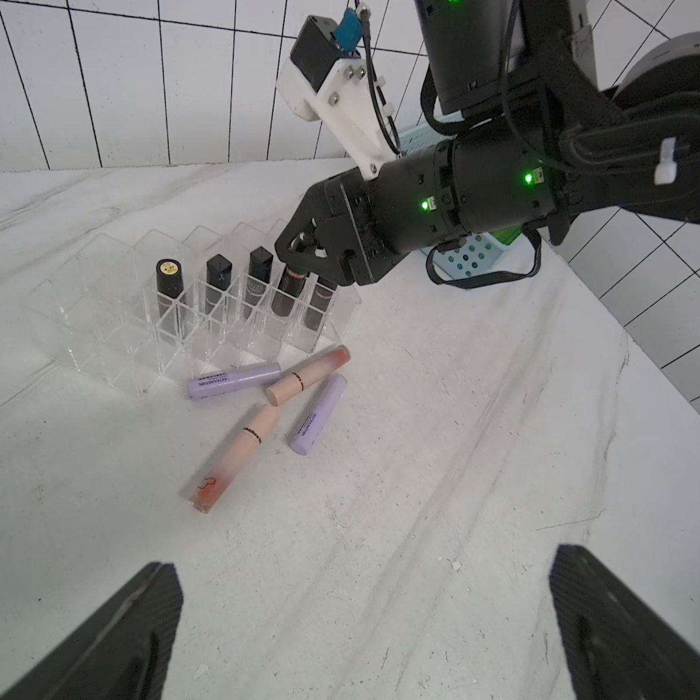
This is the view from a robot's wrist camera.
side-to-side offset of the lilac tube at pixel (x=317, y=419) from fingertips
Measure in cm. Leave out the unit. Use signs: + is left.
+2.2
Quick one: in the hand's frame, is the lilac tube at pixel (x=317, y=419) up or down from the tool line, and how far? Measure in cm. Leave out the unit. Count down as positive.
+11.8
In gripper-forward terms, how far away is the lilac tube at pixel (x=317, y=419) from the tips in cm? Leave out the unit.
22.2
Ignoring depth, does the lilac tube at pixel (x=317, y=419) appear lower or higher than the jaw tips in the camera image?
higher
